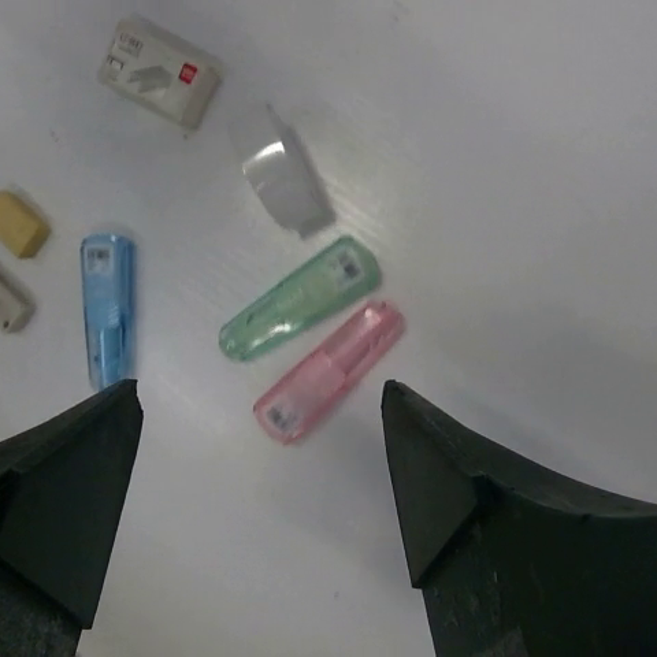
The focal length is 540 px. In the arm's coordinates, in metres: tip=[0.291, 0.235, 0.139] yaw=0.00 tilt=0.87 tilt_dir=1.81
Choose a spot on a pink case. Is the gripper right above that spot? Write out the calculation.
Pink case: at (297, 403)
Where the gripper would land: (332, 358)
Offset right in the image ≈ -0.016 m
Offset up in the image ≈ -0.021 m
Image right, in the arm's axes = (cos(yaw), sin(yaw)) = (cos(0.00), sin(0.00)) = (1.000, 0.000)
Image up, in the arm's axes = (-sin(yaw), cos(yaw)) = (0.000, 1.000)
Move = offset right × image right + offset up × image up = -0.016 × (1.000, 0.000) + (-0.021) × (0.000, 1.000) = (-0.016, -0.021) m
Target = tip + move = (0.291, 0.235) + (-0.016, -0.021) = (0.275, 0.214) m
Length of the move = √((-0.016)² + (-0.021)²) = 0.026 m
Lined up (within 0.02 m)? 0.026 ≥ 0.02, so no
